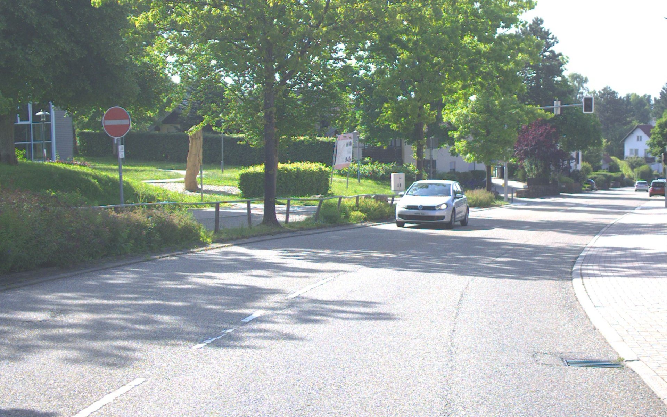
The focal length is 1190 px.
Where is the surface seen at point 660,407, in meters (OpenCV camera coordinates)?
(2.31, 1.41, 8.34)

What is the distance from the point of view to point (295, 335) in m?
11.5

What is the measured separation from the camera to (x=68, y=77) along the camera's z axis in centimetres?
4126

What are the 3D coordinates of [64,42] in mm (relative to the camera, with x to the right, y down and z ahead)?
(-8776, -5275, 39183)

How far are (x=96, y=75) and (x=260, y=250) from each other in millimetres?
21083

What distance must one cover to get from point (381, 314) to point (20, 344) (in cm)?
443

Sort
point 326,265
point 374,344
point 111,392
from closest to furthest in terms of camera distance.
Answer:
point 111,392
point 374,344
point 326,265

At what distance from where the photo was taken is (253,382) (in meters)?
8.92

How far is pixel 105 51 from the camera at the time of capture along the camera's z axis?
41008 mm

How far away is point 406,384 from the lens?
29.4 ft

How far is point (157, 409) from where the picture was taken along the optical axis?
25.7 feet

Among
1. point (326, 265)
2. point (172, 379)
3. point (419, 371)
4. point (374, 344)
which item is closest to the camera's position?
point (172, 379)

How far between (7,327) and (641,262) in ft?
45.0

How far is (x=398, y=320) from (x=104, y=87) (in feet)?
103

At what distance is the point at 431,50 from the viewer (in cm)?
4530

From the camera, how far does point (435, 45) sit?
141ft

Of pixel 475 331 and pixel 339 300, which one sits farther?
pixel 339 300

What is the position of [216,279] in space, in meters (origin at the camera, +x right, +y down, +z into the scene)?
(-1.65, 1.08, 17.15)

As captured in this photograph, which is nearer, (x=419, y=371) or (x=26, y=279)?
(x=419, y=371)

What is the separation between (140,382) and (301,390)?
1.21 metres

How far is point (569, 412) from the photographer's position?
8.12m

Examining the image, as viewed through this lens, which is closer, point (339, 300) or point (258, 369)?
point (258, 369)

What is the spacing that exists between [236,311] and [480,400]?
5.63 meters
